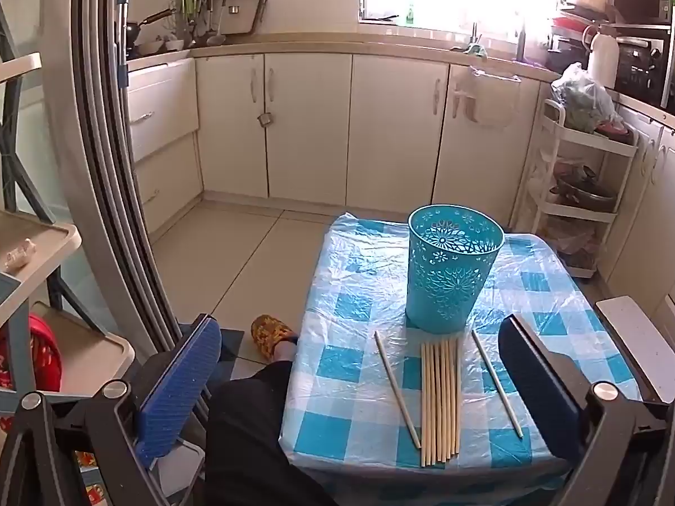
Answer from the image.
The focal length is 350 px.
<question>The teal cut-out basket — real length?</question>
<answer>189 mm</answer>
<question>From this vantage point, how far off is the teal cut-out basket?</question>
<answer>433 mm</answer>
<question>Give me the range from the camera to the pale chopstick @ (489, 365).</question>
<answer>426 mm</answer>
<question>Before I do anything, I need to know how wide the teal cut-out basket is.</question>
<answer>109 mm</answer>
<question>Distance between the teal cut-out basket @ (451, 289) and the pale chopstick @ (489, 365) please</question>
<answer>127 mm</answer>
